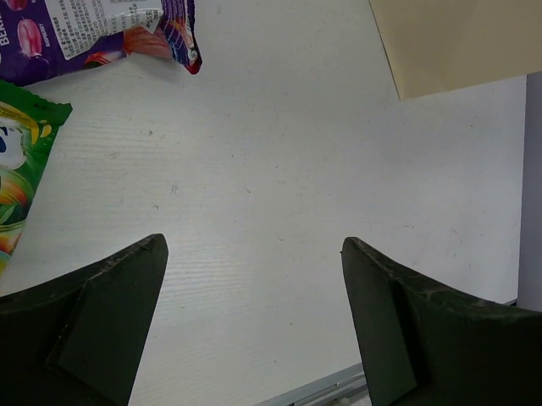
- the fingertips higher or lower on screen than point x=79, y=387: Higher
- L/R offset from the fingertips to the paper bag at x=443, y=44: Right by 7 in
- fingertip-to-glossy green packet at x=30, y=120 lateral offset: Left by 5 in
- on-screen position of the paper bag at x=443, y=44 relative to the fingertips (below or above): Above
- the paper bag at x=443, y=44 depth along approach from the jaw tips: 10 in
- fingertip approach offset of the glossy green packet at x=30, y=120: 3 in
